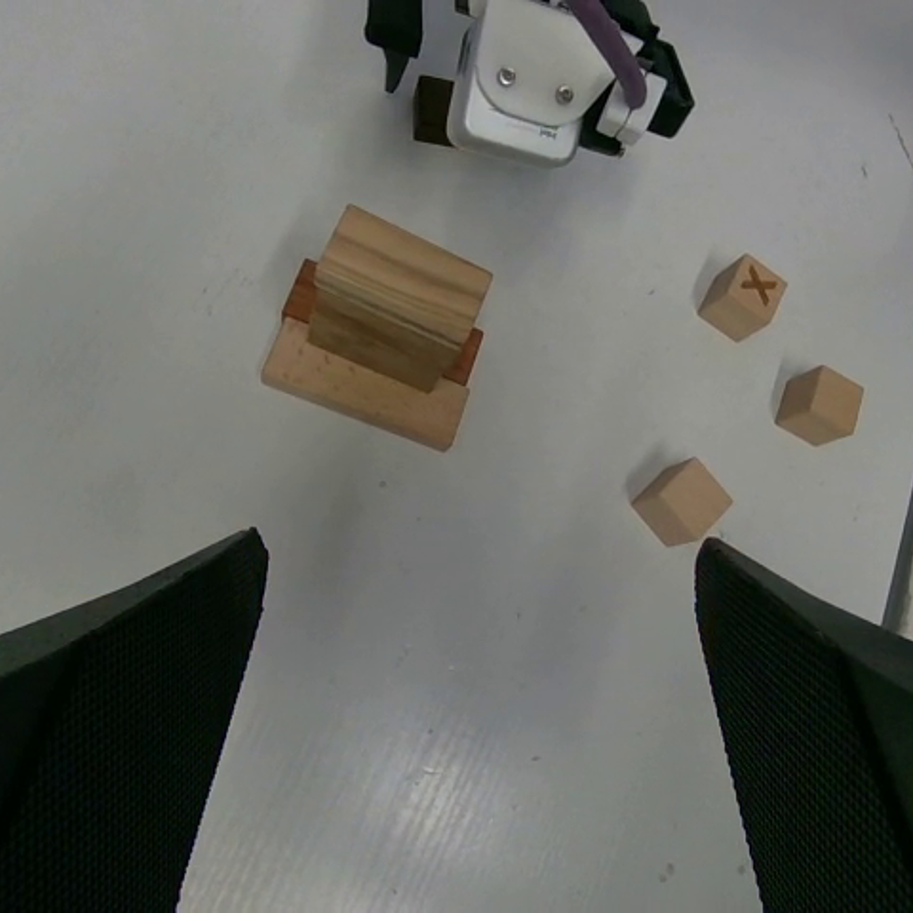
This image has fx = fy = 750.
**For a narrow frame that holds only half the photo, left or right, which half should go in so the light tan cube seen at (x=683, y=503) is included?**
right

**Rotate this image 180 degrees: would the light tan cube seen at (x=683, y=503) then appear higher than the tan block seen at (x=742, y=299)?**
yes

